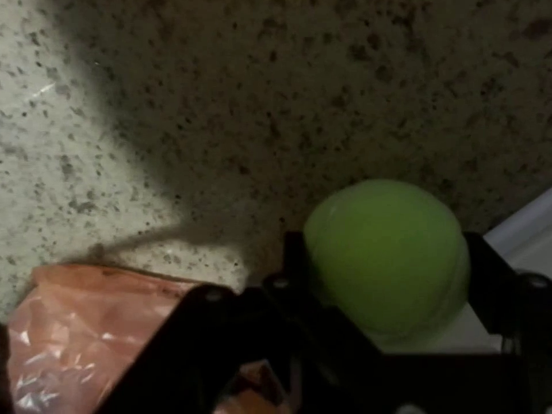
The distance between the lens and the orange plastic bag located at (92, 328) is 18 cm.
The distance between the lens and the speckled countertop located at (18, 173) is 20 cm.
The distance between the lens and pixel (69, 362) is 19 cm.
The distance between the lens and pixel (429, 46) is 15 cm.
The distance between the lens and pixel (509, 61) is 15 cm.
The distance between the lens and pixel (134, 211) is 20 cm.
